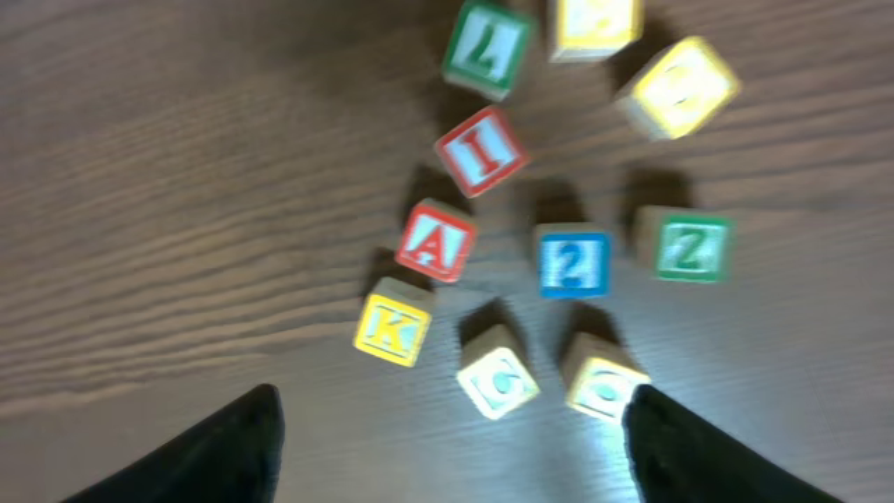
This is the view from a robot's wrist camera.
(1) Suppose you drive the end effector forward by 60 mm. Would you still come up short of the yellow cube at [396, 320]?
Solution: Yep.
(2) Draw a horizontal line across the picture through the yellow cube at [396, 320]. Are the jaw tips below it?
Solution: Yep.
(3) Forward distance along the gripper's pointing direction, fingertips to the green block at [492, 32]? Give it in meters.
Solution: Approximately 0.137 m.
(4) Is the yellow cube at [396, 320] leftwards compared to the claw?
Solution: Yep.
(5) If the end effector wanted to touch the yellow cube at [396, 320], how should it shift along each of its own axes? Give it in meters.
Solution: Left 0.025 m / down 0.052 m / forward 0.109 m.
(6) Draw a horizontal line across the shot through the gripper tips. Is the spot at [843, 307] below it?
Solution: Nope.
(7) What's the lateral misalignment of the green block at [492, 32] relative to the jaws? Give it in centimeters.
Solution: Right 1.8 cm.
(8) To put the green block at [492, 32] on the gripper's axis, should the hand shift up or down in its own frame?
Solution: Up.
